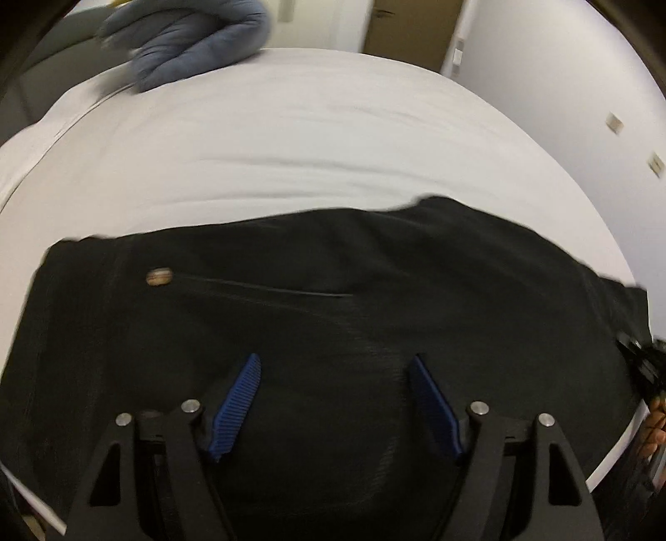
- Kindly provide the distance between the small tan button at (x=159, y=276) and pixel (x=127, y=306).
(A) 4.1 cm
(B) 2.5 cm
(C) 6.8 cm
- B
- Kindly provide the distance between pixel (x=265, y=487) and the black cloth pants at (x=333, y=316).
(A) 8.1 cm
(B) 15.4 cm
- A
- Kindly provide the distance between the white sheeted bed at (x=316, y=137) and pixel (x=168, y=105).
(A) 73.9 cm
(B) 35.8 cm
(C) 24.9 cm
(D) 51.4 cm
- C
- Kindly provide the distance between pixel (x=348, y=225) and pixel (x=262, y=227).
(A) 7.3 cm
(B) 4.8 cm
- B
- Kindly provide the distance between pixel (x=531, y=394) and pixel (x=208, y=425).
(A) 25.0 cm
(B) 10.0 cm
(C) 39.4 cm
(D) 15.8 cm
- D
